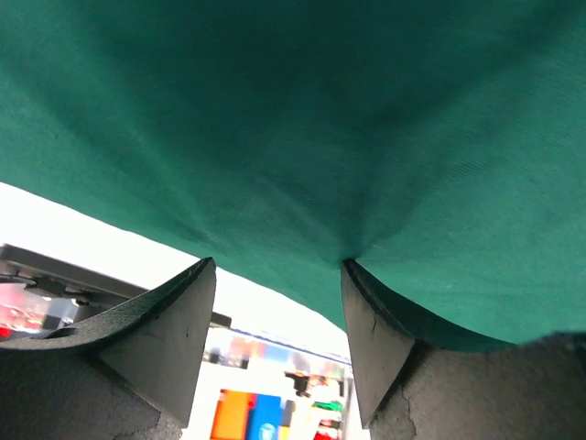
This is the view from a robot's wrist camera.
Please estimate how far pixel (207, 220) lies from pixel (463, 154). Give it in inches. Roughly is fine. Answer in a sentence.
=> Pixel (207, 220) and pixel (463, 154) are 3 inches apart.
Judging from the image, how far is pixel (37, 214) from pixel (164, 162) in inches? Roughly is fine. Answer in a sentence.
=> The segment joining pixel (37, 214) and pixel (164, 162) has a length of 4 inches.
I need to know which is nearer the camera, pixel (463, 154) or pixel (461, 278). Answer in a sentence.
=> In this photo, of pixel (463, 154) and pixel (461, 278), the one closer to the camera is pixel (463, 154).
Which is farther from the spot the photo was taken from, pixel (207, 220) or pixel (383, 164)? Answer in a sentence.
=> Comparing how far pixel (207, 220) and pixel (383, 164) are from the camera, the farther is pixel (207, 220).
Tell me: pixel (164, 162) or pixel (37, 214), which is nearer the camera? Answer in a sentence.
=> Of pixel (164, 162) and pixel (37, 214), nearest the camera position is pixel (164, 162).
